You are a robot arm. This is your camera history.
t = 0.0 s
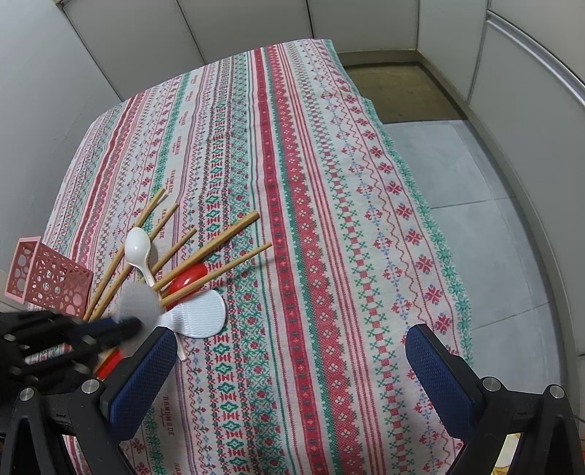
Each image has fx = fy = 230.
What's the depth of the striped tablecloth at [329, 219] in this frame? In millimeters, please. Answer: 241
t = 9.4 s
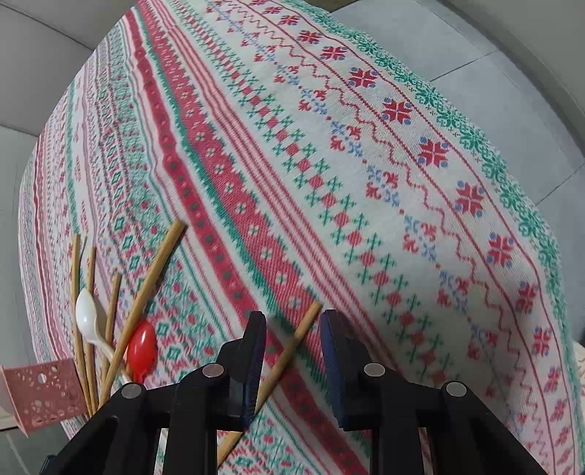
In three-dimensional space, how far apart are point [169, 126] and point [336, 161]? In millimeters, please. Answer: 127
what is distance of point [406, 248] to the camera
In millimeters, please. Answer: 108
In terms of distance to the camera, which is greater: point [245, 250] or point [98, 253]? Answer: point [98, 253]
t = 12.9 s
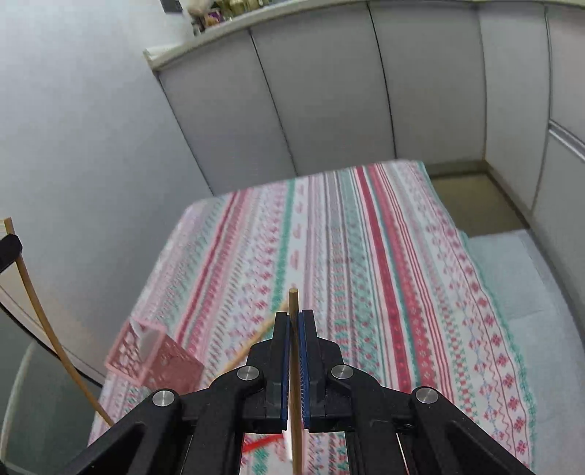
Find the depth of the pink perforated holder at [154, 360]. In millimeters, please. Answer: 242
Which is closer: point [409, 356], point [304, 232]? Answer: point [409, 356]
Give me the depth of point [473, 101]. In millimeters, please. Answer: 717
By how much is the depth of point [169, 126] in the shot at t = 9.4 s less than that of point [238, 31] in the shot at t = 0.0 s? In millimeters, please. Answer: 495
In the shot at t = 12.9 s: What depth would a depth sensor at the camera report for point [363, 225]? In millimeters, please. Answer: 403
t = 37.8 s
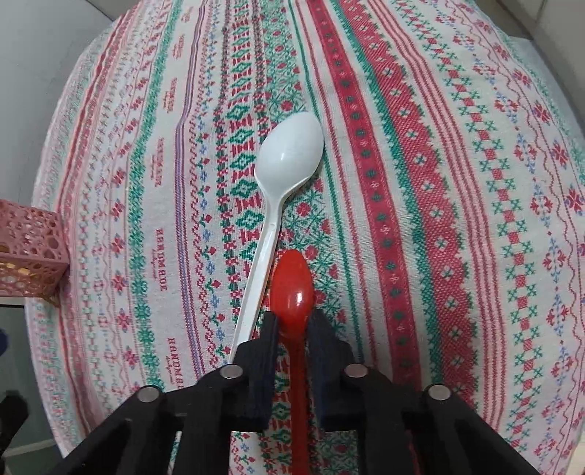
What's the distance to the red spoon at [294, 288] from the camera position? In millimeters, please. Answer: 115
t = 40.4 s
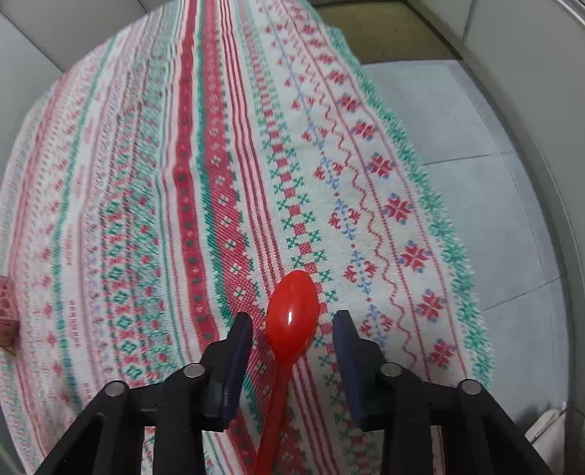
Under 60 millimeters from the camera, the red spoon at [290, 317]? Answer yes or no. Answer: No.
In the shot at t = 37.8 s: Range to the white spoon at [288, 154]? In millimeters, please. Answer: 121
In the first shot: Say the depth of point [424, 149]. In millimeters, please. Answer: 676
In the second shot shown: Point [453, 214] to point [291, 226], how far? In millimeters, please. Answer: 80
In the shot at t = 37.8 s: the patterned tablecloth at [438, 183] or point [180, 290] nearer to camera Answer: patterned tablecloth at [438, 183]
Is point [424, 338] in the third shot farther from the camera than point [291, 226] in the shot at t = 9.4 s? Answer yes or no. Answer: Yes.
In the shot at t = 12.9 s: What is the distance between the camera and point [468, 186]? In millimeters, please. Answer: 880
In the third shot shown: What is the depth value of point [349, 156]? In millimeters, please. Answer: 976
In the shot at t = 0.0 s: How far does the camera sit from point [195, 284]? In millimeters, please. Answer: 223
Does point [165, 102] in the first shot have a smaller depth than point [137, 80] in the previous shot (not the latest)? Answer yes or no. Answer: No.
